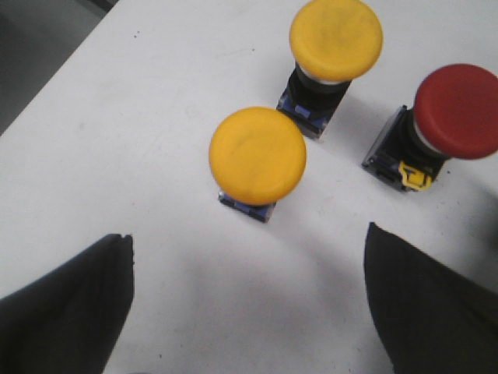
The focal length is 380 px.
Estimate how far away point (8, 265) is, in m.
0.209
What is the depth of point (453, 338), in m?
0.074
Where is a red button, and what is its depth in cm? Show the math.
Location: (455, 107)
Endpoints: (455, 64), (455, 157)
Apparent span = 157 − 64 = 93 px
True span ≈ 3.8 cm
Distance from the camera = focal length × true span ÷ apparent span = 380 × 3.8 ÷ 93 = 15.5 cm
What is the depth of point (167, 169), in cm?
22.0
